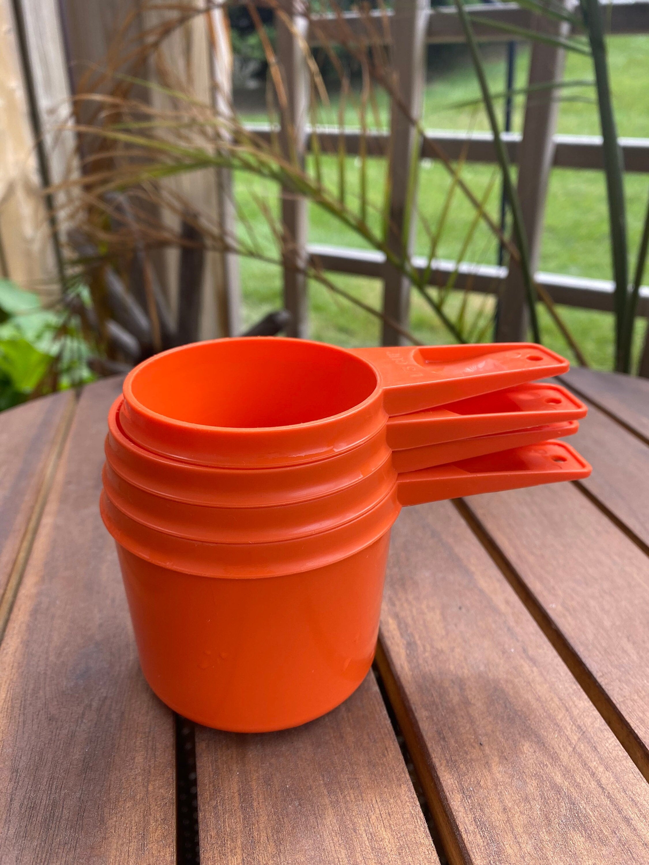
Prompt: Estimate the distance from the camera to pixel (222, 702). Answer in centimetres. Just the number.
Response: 28.9

Prompt: What distance is the measuring cup handle at (455, 370) from the camera at? Answer in centimetres. Just the number.
Response: 31.1

Prompt: What distance separates the cup rim at (247, 430) from the camera? Answer in centimetres. Just the number.
Response: 25.7

Prompt: Roughly how far is pixel (222, 702) from the measuring cup handle at (455, 370) in the actual scene? Answer in centimetres. Just the number.
Response: 12.9

Prompt: How far from the camera would you say pixel (261, 648) is? Answer in centimetres. Just the number.
Response: 27.6

Prompt: Any idea how far the cup rim at (247, 430) is from pixel (350, 599)? Answer in centimetres. Just the number.
Response: 6.5

Prompt: Between pixel (261, 648) and pixel (254, 604), what's the distance? Answer in centimetres. Just the number.
Response: 1.6

Prompt: Is pixel (350, 599) less than 20 cm out from the lens? Write 1 for yes and 0 for no.
Response: 0

